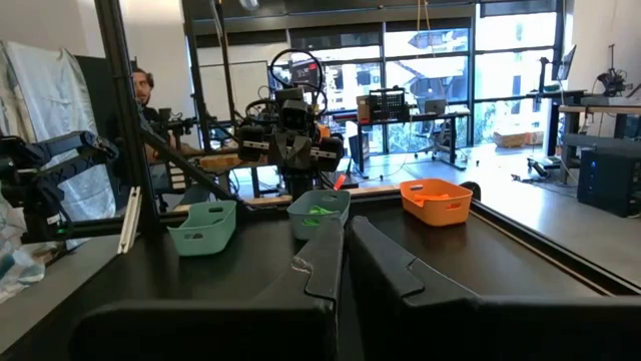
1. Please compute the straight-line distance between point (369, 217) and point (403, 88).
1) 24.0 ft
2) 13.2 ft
2)
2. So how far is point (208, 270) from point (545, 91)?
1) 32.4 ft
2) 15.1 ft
2)
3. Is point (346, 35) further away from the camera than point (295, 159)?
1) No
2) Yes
2)
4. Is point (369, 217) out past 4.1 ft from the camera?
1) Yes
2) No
2)
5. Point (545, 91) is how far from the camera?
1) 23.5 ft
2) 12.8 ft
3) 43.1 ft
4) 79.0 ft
2)
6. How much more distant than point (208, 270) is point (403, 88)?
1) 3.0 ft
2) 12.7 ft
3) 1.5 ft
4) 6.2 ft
2)
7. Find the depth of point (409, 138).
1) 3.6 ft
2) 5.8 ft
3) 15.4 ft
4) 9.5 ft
3)
